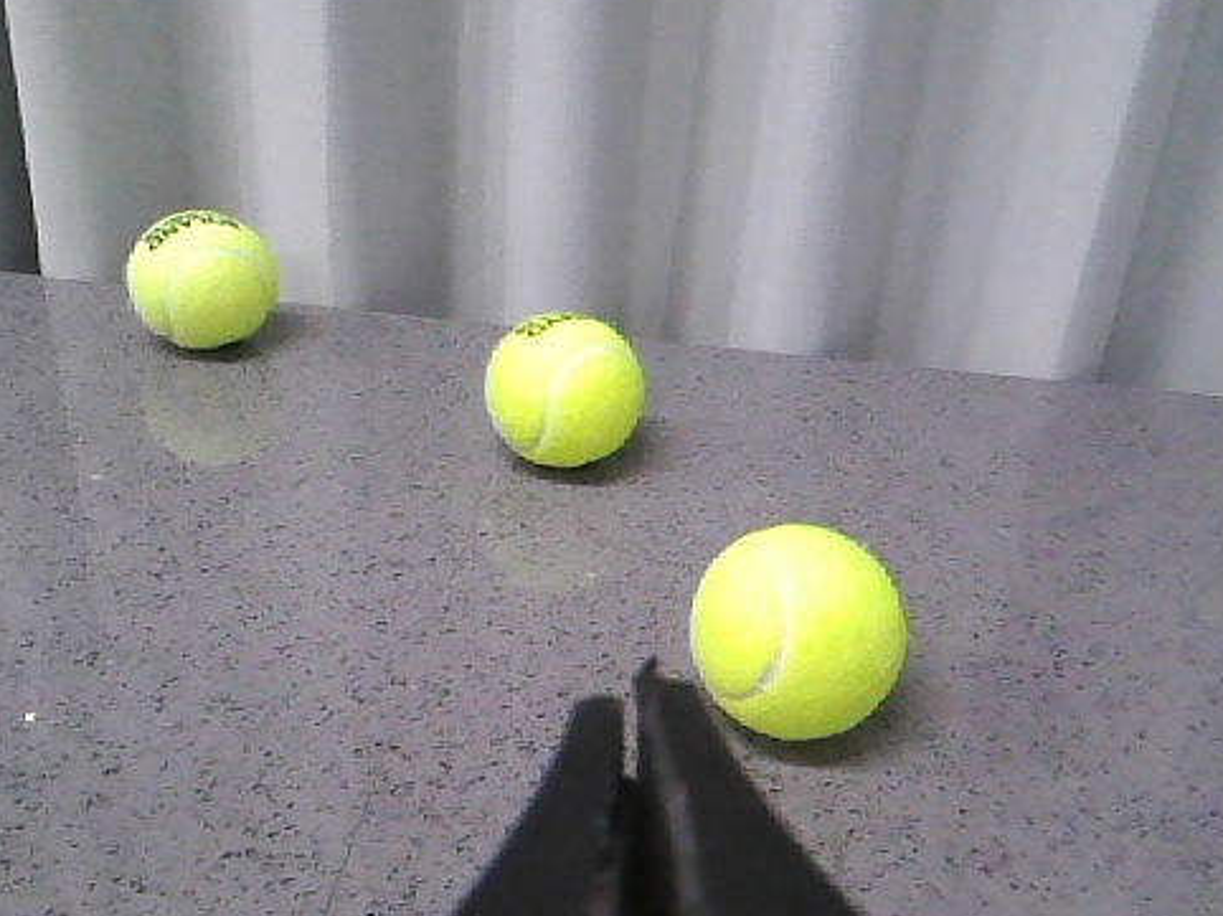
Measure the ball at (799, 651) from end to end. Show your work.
Actual size ≈ 6.6 cm
Edge pixels: (799, 523), (799, 739)
Size in pixels = 739 − 523 = 216 px
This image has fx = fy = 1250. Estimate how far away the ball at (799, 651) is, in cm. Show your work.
Distance = focal length × actual size ÷ size in pixels = 1250 × 6.6 ÷ 216 = 38.2 cm
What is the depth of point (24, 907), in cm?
32.1
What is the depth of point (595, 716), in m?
0.11
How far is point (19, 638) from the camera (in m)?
0.41
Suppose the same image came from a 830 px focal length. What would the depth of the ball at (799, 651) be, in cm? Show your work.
Distance = focal length × actual size ÷ size in pixels = 830 × 6.6 ÷ 216 = 25.4 cm
